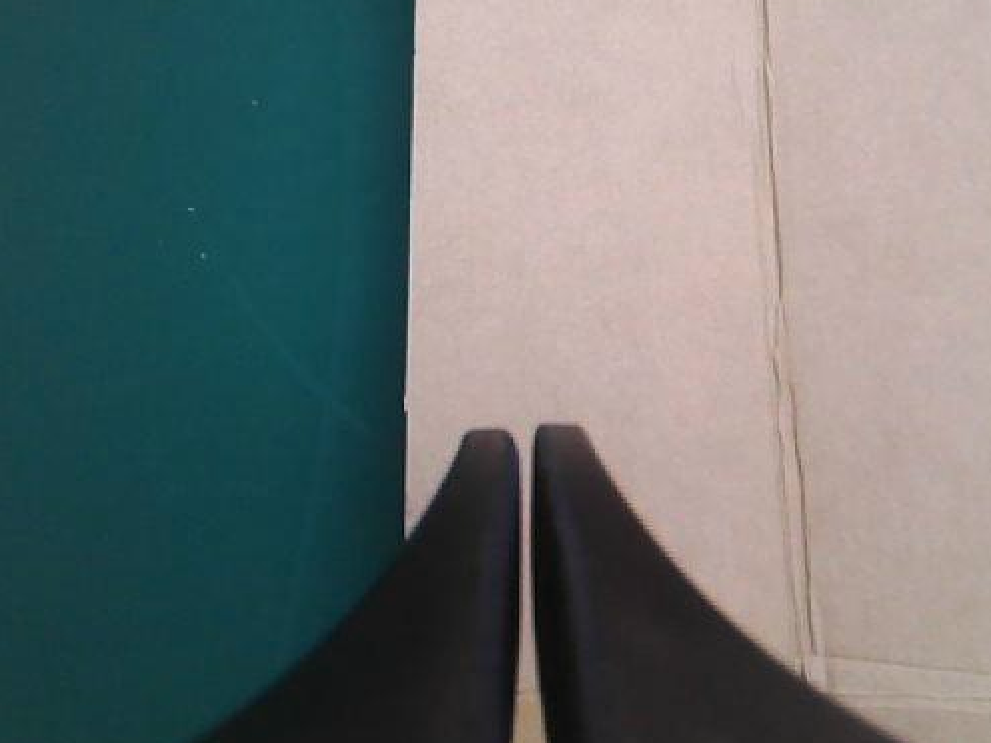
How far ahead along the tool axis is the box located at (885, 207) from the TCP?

around 17.8 centimeters

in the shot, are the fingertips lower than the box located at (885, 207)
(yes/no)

yes

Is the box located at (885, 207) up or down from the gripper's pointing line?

down

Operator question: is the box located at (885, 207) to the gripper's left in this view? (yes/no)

no

